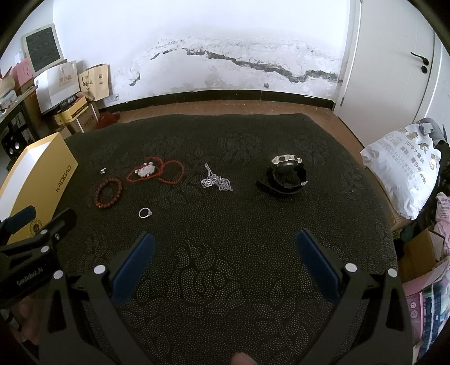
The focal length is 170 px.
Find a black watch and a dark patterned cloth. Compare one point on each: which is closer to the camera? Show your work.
Black watch: pixel (285, 164), depth: about 25.6 cm
Dark patterned cloth: pixel (225, 285), depth: about 18.2 cm
Depths: 18.2 < 25.6
Answer: dark patterned cloth
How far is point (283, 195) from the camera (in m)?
0.266
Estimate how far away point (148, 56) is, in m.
1.062
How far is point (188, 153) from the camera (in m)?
0.327
